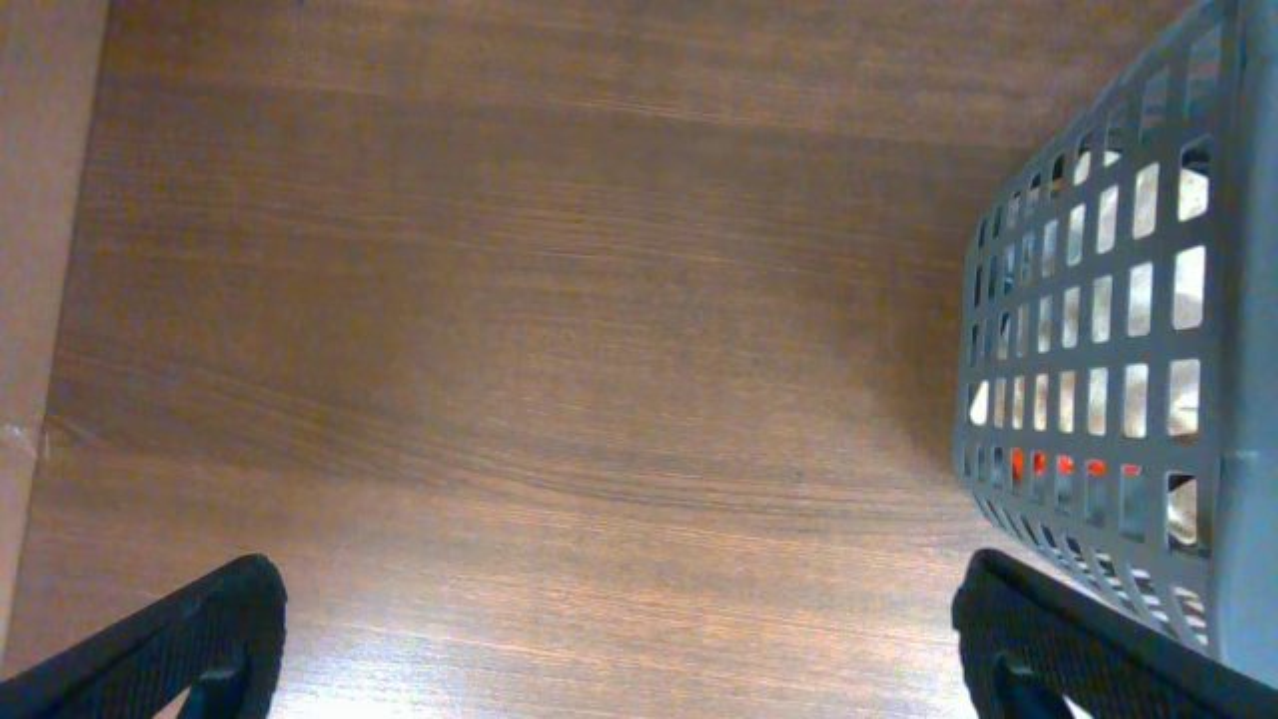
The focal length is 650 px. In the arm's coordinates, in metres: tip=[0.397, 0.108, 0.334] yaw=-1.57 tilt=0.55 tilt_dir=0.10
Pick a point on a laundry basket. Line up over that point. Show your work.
Laundry basket: pixel (1115, 418)
Going straight down, the gripper lands at: (667, 457)
Offset right in the image ≈ 0.157 m
Offset up in the image ≈ 0.027 m
Image right, in the arm's axes = (cos(yaw), sin(yaw)) = (cos(-1.57), sin(-1.57)) = (0.001, -1.000)
Image up, in the arm's axes = (-sin(yaw), cos(yaw)) = (1.000, 0.001)
Move = offset right * image right + offset up * image up = 0.157 * (0.001, -1.000) + 0.027 * (1.000, 0.001) = (0.027, -0.157) m
Goal = tip + move = (0.397, 0.108) + (0.027, -0.157) = (0.424, -0.049) m
Distance to move = sqrt(0.027^2 + (-0.157)^2) = 0.159 m
Lined up to begin with (within 0.02 m)? 0.159 >= 0.02, so no
